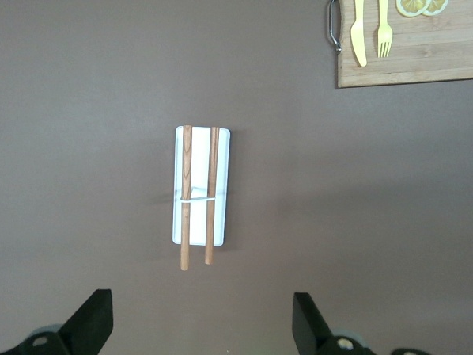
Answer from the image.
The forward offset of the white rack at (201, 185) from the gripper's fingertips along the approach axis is 40.0 centimetres.
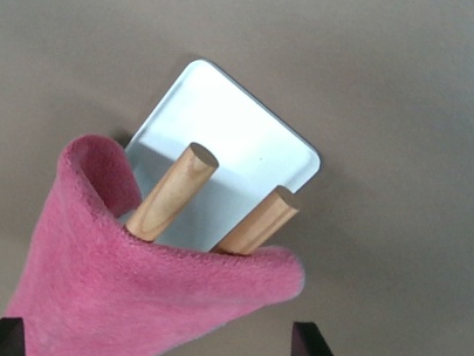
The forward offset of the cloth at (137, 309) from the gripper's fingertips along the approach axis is 5.1 centimetres.
